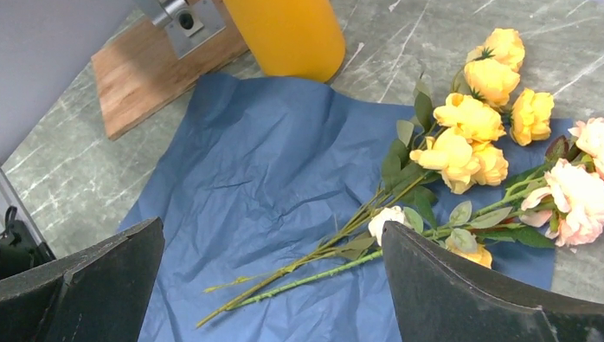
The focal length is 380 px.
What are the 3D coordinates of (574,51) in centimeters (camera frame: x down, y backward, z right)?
(-13.5, -43.8, 30.7)

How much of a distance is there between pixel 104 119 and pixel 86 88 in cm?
12.4

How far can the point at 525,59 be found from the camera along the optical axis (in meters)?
0.45

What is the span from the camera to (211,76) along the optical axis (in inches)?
22.83

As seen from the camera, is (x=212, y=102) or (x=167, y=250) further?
(x=212, y=102)

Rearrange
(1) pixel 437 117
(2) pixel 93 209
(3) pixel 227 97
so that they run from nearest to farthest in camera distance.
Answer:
(1) pixel 437 117 → (3) pixel 227 97 → (2) pixel 93 209

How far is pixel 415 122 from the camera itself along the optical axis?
1.487ft

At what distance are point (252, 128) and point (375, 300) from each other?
0.26 meters

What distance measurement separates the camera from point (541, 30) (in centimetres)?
46.0

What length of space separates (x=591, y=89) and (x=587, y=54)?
46mm

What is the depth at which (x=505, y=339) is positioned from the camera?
0.07 m

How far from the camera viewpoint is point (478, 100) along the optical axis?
41.9 cm

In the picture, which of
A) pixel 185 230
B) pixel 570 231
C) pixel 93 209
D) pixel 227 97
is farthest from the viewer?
pixel 93 209

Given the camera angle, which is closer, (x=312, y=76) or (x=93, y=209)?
(x=312, y=76)

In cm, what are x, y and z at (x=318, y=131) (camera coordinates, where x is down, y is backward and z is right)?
(-5.0, -48.1, 2.0)

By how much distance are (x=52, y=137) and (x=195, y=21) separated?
14.32 inches

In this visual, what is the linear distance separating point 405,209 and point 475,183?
0.08 m

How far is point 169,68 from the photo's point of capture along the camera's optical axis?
0.64 metres

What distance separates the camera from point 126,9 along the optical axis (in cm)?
77.3

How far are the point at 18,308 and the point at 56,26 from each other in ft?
2.67

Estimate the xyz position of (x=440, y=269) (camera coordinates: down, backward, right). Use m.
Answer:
(0.025, -0.095, 0.035)

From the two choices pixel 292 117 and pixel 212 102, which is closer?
pixel 292 117

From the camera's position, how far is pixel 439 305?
95mm
